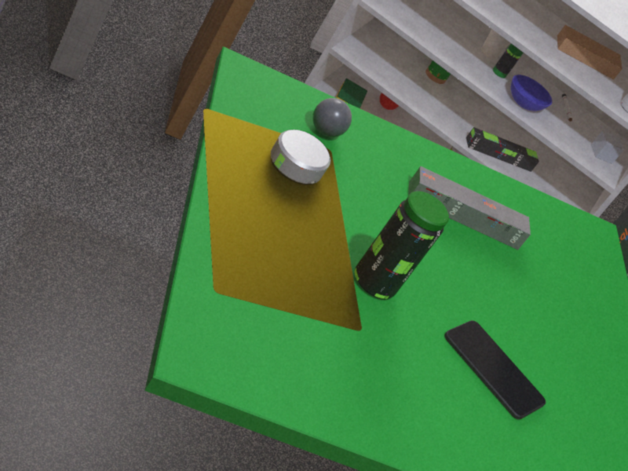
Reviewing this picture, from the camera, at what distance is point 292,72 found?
3.81 metres

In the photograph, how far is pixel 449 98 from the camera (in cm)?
341.0

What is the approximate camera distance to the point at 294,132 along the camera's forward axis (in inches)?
71.22

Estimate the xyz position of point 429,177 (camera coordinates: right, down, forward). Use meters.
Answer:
(0.179, -0.089, 1.892)

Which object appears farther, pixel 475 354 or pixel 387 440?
pixel 475 354

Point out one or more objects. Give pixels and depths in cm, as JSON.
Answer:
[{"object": "jar", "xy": [401, 245], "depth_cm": 161.7}, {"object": "can", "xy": [300, 157], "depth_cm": 177.0}]

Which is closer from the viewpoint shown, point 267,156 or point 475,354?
point 475,354

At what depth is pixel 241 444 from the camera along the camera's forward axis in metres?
2.64

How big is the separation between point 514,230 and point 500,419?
0.39 m

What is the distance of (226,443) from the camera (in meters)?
2.62

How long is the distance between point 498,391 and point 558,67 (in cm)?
159.4

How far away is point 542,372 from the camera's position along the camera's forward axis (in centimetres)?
174.0

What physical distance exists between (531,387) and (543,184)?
169.7 centimetres

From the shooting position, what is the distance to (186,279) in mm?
1531

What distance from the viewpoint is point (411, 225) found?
1599 millimetres

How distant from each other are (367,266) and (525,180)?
1.71 metres

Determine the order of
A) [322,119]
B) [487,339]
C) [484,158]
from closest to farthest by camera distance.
[487,339] → [322,119] → [484,158]

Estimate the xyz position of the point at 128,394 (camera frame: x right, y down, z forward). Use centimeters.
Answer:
(-39.3, 33.6, 258.9)
